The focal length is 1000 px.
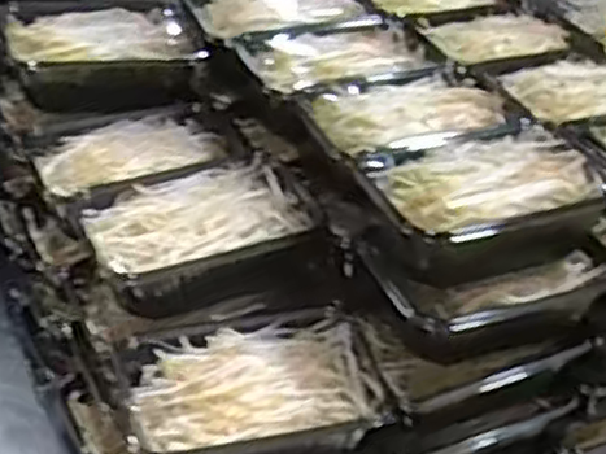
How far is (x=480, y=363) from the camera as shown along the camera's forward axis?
760mm

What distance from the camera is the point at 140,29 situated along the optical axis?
939mm

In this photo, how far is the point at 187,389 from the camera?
0.711m

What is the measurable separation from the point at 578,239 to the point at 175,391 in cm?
32.6

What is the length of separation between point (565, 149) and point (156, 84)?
0.379 metres

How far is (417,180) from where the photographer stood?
0.719 meters

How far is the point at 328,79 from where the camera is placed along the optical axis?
86.4 centimetres

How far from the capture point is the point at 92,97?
89.7 cm

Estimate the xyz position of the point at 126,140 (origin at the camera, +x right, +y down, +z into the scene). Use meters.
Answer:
(-0.154, -0.075, 0.872)

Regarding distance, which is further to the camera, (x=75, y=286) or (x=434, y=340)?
(x=75, y=286)

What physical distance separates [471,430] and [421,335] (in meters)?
0.121

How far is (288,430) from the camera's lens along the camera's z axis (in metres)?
0.694

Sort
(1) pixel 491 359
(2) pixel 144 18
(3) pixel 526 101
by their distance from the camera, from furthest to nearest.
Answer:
(2) pixel 144 18 → (3) pixel 526 101 → (1) pixel 491 359

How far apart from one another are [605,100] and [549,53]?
92mm

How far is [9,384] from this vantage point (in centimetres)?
98.4

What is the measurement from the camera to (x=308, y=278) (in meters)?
0.836

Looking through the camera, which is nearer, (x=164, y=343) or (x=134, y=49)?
(x=164, y=343)

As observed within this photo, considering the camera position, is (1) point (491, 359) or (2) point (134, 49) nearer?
(1) point (491, 359)

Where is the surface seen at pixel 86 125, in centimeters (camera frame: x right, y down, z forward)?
(-19.8, -9.3, 91.7)

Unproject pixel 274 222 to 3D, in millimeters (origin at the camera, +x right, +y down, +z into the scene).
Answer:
(-22, -4, 778)

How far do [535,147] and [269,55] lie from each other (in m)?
0.261

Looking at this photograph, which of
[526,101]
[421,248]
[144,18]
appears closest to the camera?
[421,248]

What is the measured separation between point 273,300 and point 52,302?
0.677ft
